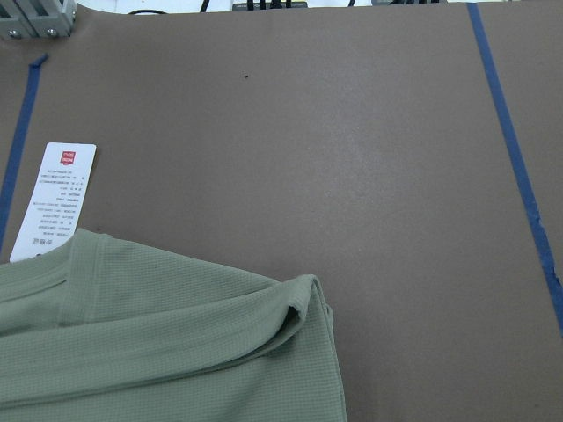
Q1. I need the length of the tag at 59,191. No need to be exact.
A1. 9 cm

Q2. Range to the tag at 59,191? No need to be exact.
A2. 31 cm

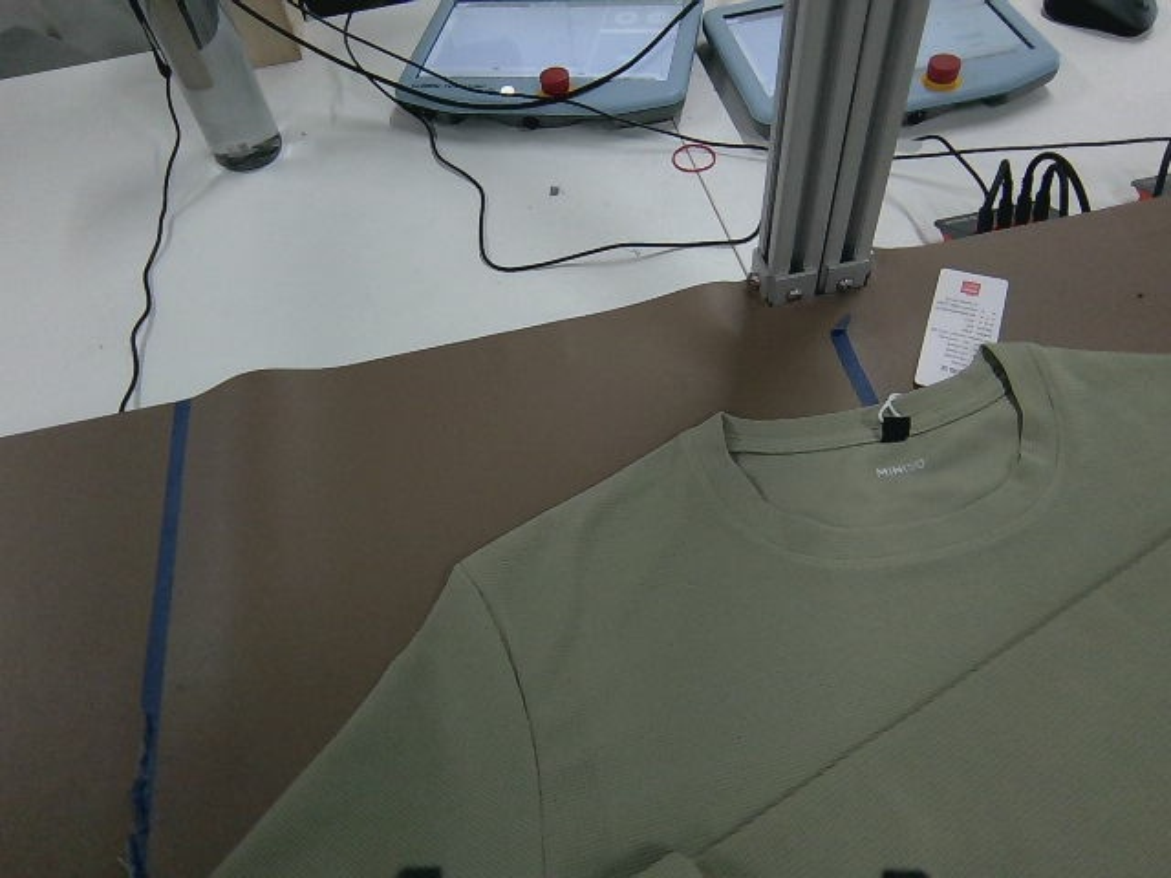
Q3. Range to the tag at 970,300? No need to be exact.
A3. 52 cm

